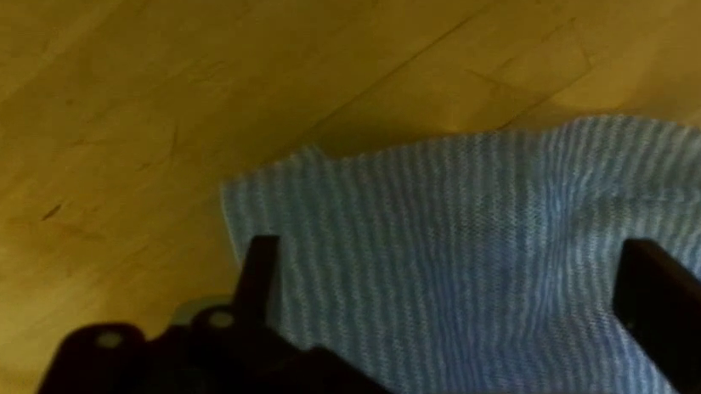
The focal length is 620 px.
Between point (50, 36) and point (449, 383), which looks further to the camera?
point (449, 383)

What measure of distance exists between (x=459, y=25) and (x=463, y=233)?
75 millimetres

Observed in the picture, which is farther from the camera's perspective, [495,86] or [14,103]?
[495,86]

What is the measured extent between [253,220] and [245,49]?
2.13 inches

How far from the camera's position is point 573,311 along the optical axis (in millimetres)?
265

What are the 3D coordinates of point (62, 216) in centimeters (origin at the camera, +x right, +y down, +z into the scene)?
(-10.1, 0.7, 21.6)

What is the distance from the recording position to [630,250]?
6.13 inches

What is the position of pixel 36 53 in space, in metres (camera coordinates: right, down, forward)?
(-0.094, -0.043, 0.183)

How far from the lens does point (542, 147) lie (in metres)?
0.231

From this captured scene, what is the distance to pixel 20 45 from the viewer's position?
180 millimetres

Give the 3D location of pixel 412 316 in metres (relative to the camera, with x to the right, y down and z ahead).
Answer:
(0.022, 0.044, 0.229)

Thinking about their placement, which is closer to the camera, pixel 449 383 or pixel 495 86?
pixel 495 86

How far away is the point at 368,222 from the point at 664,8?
0.415 ft

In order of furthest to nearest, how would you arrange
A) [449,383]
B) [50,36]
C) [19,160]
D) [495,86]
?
[449,383] > [495,86] > [19,160] > [50,36]

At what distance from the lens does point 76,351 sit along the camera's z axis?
0.337 ft

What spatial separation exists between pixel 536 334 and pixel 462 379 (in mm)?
38

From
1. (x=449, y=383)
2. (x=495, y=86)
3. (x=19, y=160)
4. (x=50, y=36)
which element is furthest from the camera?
(x=449, y=383)

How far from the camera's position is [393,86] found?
0.701ft

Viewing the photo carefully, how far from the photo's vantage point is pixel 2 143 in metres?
0.197

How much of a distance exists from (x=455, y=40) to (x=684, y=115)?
10.6 cm

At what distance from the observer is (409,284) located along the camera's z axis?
0.226 metres

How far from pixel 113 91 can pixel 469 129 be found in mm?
125

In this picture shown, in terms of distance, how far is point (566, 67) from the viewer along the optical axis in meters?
0.224
